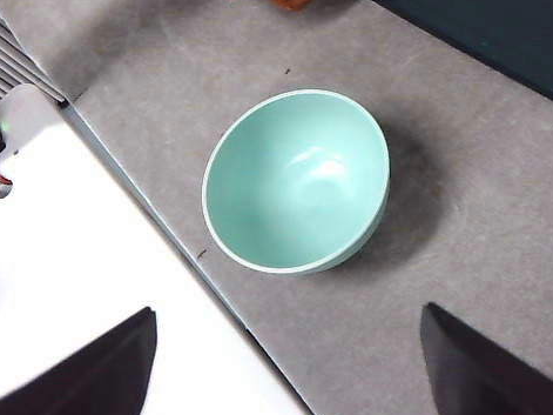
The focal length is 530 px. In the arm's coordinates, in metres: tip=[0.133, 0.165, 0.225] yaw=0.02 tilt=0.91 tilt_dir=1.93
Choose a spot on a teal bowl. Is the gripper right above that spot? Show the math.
Teal bowl: at (295, 185)
Spot straight below the gripper: (433, 405)
Offset right in the picture: about -0.076 m
Offset up in the picture: about 0.145 m
Picture right, in the arm's axes = (cos(yaw), sin(yaw)) = (cos(0.02), sin(0.02)) = (1.000, 0.020)
Picture up, in the arm's axes = (-sin(yaw), cos(yaw)) = (-0.020, 1.000)
Move = offset right * picture right + offset up * picture up = -0.076 * (1.000, 0.020) + 0.145 * (-0.020, 1.000) = (-0.079, 0.143) m
Target = tip + move = (0.133, 0.165) + (-0.079, 0.143) = (0.054, 0.308) m
Distance to move = sqrt((-0.079)^2 + 0.143^2) = 0.163 m
Lined up (within 0.02 m)? 0.163 >= 0.02, so no
